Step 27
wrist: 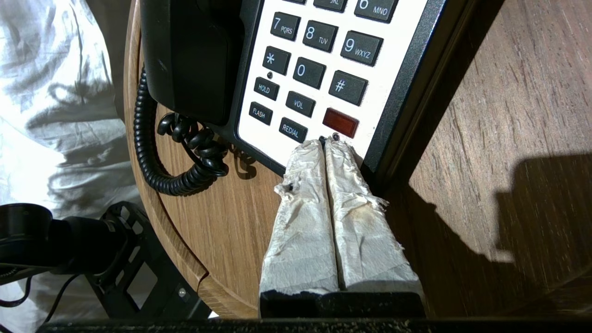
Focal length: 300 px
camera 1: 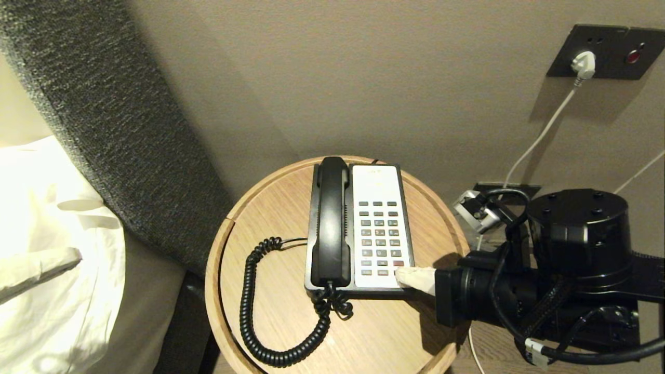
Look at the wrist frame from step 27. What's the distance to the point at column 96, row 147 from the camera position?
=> 50.2 cm.
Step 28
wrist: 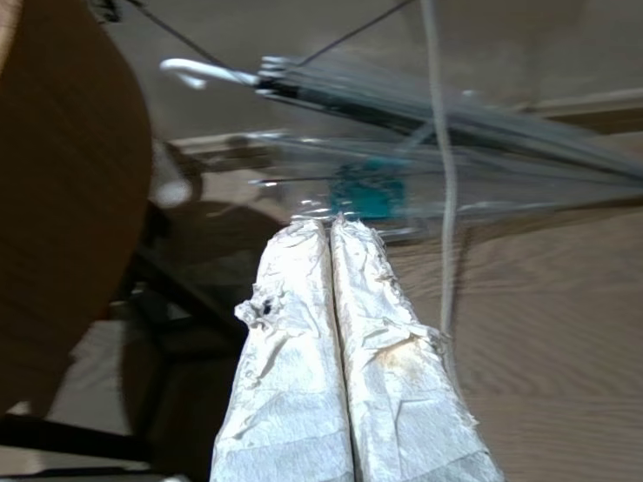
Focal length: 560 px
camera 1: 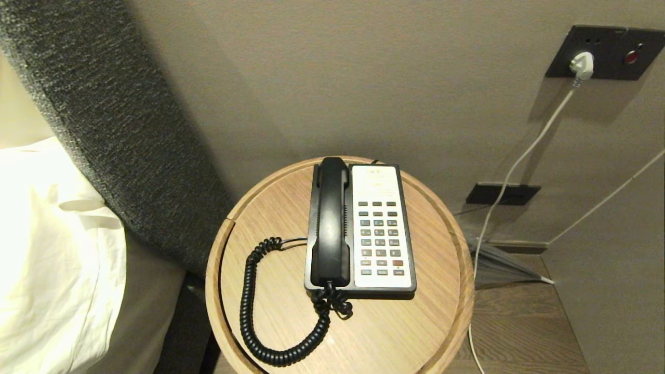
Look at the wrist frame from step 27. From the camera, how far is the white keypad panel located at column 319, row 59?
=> 12.1 cm.
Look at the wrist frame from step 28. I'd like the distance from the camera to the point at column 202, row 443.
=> 75.8 cm.
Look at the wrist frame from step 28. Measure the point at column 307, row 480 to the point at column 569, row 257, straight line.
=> 76.5 cm.
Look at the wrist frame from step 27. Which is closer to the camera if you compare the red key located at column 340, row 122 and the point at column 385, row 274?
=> The point at column 385, row 274.
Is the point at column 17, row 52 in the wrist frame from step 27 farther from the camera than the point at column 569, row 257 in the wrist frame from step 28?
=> No.
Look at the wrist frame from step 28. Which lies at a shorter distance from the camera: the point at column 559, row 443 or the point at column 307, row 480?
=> The point at column 307, row 480.
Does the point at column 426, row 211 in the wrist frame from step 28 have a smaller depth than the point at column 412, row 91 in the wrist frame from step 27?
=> No.
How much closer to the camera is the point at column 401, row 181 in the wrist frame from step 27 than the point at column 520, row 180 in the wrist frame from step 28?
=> 60.5 cm.
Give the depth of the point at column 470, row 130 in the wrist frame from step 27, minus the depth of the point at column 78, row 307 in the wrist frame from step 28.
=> -21.7 cm.
